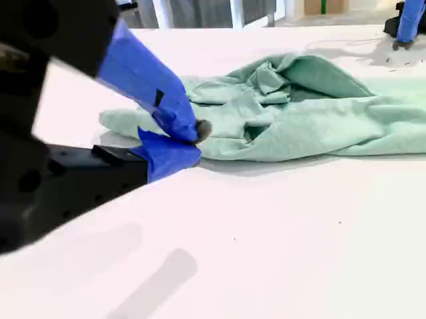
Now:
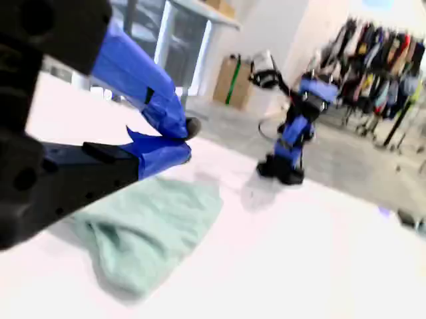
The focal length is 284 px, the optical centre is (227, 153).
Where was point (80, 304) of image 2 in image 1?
[92, 296]
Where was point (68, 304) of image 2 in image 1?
[76, 297]
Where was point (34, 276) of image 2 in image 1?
[44, 261]
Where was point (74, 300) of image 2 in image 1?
[86, 291]
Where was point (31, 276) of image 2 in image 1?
[40, 260]
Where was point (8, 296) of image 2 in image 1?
[7, 285]
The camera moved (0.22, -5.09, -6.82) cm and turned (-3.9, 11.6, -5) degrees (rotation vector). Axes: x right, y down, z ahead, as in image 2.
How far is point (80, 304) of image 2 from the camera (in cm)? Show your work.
Same point in image 1: (92, 296)
Lens distortion: too large to triangulate
Depth ≈ 19.1 cm
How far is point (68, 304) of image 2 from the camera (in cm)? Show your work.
Same point in image 1: (76, 297)
Lens distortion: too large to triangulate
Depth ≈ 19.0 cm
